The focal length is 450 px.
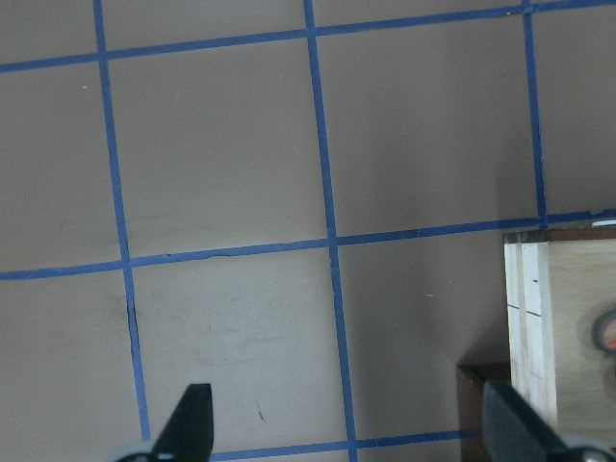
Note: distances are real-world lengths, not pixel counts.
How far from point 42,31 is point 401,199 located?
459 mm

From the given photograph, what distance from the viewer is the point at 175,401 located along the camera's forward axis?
1.719 ft

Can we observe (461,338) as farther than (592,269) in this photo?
Yes

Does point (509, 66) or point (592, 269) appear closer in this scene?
point (592, 269)

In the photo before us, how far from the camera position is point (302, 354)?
0.52 metres

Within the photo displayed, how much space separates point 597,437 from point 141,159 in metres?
0.54

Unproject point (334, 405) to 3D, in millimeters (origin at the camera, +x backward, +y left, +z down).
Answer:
(-520, -26, 205)

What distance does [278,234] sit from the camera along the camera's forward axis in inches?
20.27

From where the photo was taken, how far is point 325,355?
518mm

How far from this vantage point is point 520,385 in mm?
392

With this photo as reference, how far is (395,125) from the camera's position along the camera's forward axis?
0.51m

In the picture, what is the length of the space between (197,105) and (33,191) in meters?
0.22

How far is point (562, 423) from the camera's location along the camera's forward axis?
15.41 inches

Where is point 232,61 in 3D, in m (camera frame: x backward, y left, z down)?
(-0.509, 0.091, -0.194)

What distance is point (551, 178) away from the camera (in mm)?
506

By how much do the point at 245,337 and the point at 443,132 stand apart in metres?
0.33

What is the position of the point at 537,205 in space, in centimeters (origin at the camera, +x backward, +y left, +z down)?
(-50.8, -25.7, -2.8)

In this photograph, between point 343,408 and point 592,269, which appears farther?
point 343,408

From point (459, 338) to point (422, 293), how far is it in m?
0.07

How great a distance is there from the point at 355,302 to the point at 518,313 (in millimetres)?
182

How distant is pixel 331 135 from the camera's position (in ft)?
1.67
